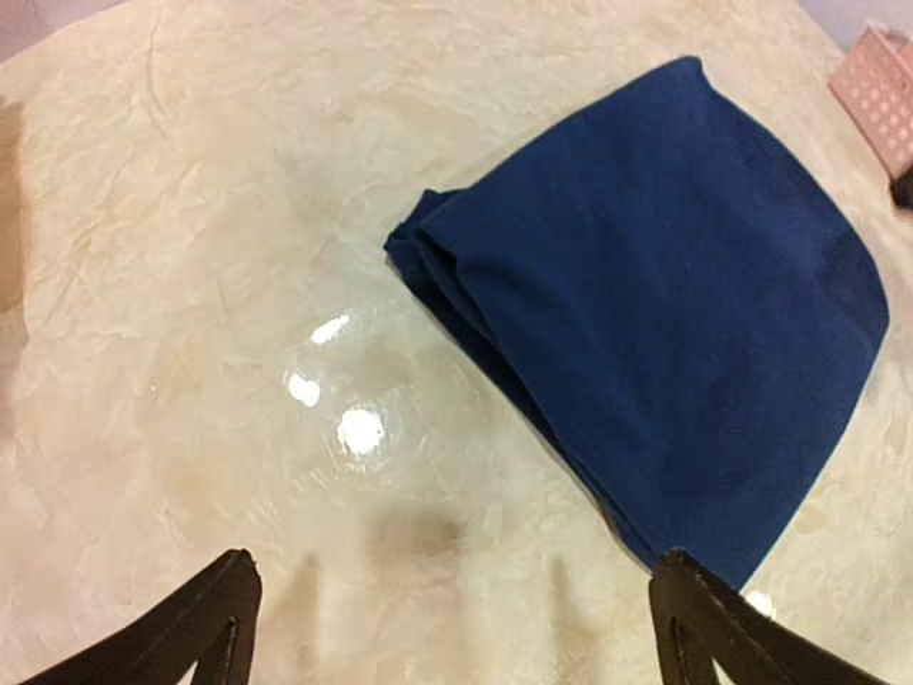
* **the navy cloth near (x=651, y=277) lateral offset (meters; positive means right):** 0.086
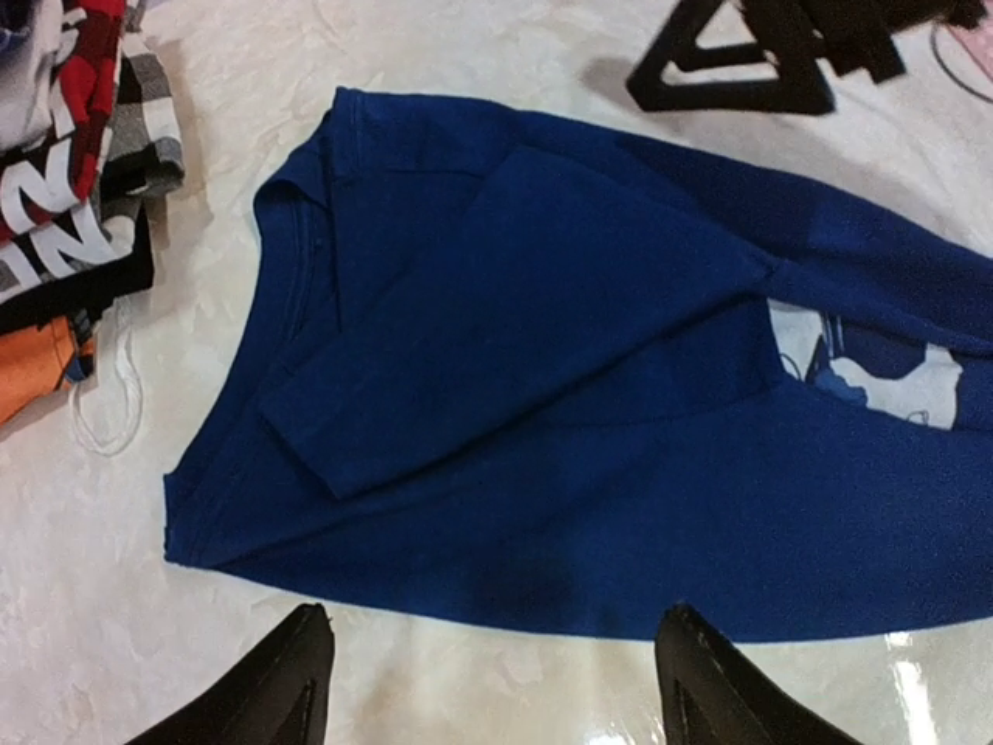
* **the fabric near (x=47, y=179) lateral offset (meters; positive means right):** -0.158
